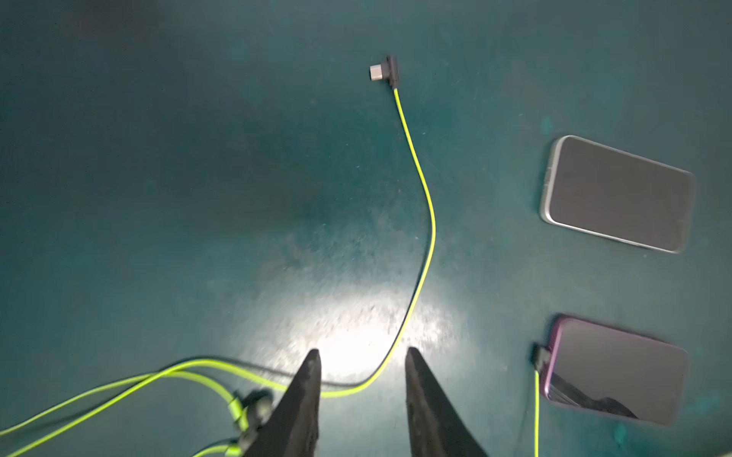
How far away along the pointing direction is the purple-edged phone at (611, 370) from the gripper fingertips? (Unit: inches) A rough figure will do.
4 inches.
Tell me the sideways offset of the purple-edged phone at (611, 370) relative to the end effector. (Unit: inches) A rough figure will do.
Right 9 inches.
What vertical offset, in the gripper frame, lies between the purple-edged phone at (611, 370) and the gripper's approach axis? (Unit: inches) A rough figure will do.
Down 5 inches.
